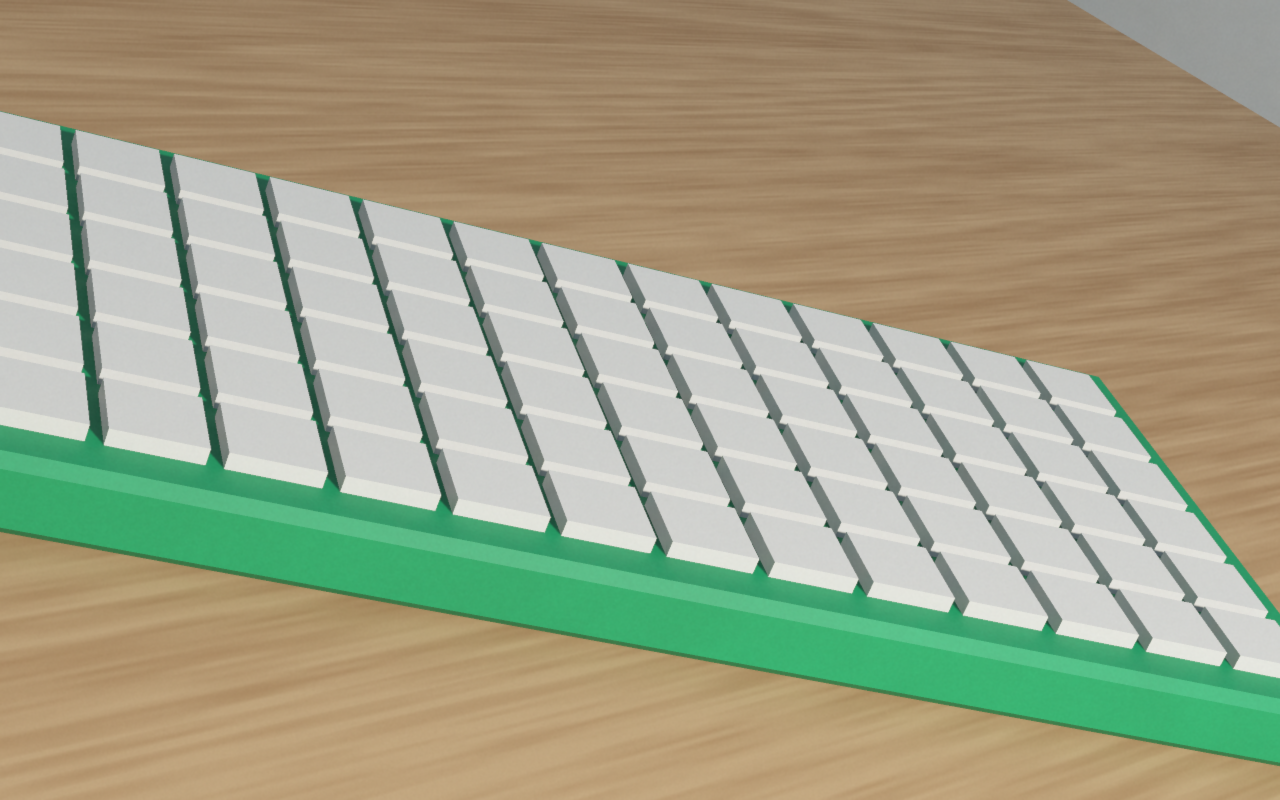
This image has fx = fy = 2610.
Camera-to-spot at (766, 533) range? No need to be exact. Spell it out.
Forty-five centimetres.
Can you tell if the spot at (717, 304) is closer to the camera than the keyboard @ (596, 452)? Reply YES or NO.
NO.
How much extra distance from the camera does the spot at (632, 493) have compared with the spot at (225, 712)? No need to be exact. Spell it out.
Seven centimetres.
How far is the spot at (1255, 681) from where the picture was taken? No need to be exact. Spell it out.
Forty-seven centimetres.
